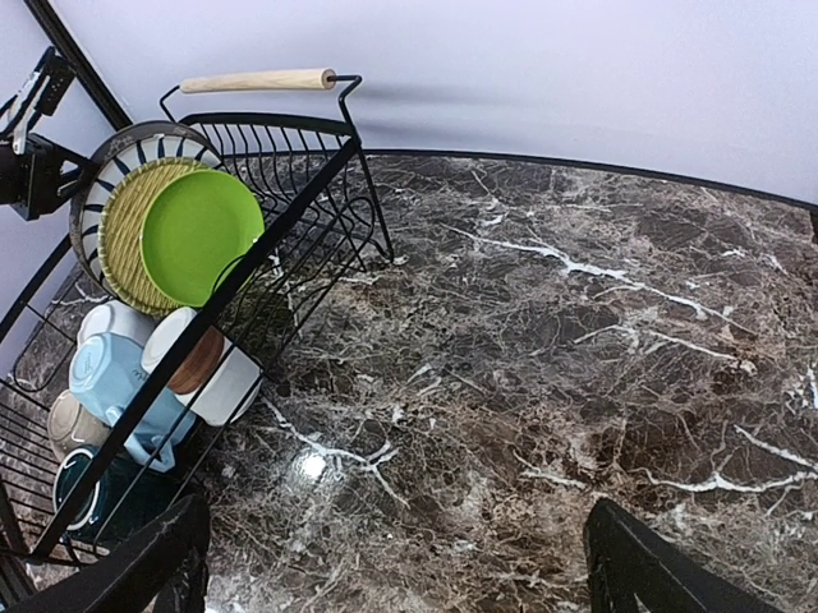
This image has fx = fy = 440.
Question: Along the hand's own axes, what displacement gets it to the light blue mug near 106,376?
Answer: 9.2 inches to the left, then 3.5 inches down, then 7.0 inches forward.

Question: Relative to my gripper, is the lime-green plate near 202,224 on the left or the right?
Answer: Left.

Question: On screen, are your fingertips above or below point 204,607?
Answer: Above.

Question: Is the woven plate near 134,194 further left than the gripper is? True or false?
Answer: True.

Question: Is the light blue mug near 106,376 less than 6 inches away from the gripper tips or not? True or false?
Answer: False.

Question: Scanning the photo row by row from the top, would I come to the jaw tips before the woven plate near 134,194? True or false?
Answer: False.

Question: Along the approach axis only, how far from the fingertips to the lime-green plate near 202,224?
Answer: ~14.7 inches.

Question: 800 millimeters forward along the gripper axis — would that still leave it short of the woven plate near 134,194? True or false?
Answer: False.

